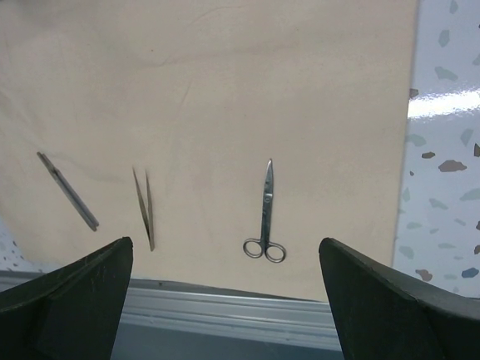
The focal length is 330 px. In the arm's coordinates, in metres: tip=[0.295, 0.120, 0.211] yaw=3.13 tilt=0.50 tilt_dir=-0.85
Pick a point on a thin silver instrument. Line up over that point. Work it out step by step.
Thin silver instrument: at (54, 172)
Spot straight below the gripper: (298, 126)
Offset right in the image ~ -0.332 m
Offset up in the image ~ -0.097 m
Image right, in the arm's axes = (cos(yaw), sin(yaw)) = (cos(3.13), sin(3.13)) = (-1.000, 0.012)
Image up, in the arm's axes = (-sin(yaw), cos(yaw)) = (-0.012, -1.000)
Move = offset right * image right + offset up * image up = -0.332 * (-1.000, 0.012) + (-0.097) * (-0.012, -1.000) = (0.333, 0.093) m
Goal = tip + move = (0.295, 0.120) + (0.333, 0.093) = (0.628, 0.213) m
Distance to move = sqrt(0.333**2 + 0.093**2) = 0.346 m
Lined up to begin with (within 0.02 m)? 0.346 >= 0.02, so no
